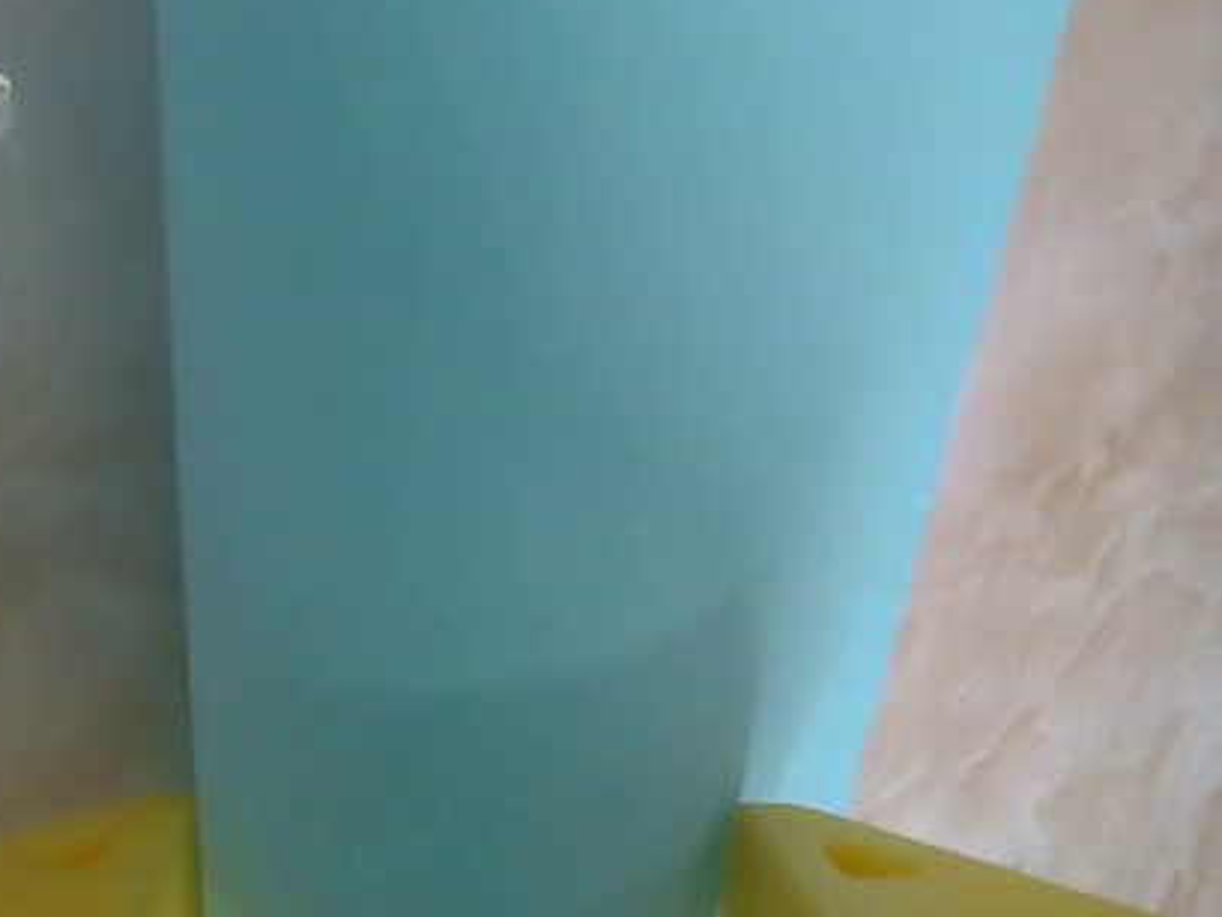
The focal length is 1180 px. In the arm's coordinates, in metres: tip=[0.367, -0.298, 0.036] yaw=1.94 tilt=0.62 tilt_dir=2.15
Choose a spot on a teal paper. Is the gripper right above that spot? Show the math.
Teal paper: at (611, 34)
Going straight down, the gripper lands at: (471, 854)
Gap right in the image ≈ 0.003 m
Gap up in the image ≈ 0.062 m
Image right, in the arm's axes = (cos(yaw), sin(yaw)) = (cos(1.94), sin(1.94)) = (-0.361, 0.933)
Image up, in the arm's axes = (-sin(yaw), cos(yaw)) = (-0.933, -0.361)
Move = gap right * image right + gap up * image up = 0.003 * (-0.361, 0.933) + 0.062 * (-0.933, -0.361) = (-0.059, -0.020) m
Target = tip + move = (0.367, -0.298) + (-0.059, -0.020) = (0.308, -0.318) m
Length of the move = sqrt((-0.059)^2 + (-0.020)^2) = 0.062 m
Lined up (within 0.02 m)? 0.062 >= 0.02, so no
